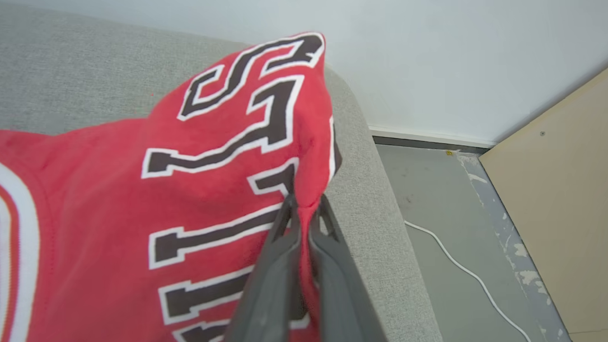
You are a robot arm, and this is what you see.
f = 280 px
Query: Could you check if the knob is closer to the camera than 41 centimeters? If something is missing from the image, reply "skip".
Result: skip
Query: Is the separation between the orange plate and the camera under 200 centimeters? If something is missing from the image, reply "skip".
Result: skip
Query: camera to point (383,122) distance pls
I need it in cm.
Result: 72.2 centimeters
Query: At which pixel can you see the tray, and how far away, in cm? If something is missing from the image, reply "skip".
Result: skip
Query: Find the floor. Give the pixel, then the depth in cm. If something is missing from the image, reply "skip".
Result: (438,205), 70.0 centimeters
